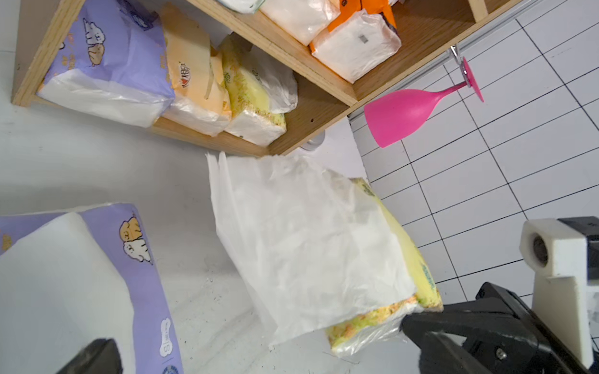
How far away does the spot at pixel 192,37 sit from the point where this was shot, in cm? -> 34.4 cm
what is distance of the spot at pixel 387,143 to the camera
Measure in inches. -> 23.8 in
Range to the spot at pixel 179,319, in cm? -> 29.2 cm
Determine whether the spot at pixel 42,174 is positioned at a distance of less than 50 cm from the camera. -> yes
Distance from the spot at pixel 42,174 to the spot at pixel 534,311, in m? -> 0.377 m
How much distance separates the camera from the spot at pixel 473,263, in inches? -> 31.0 in
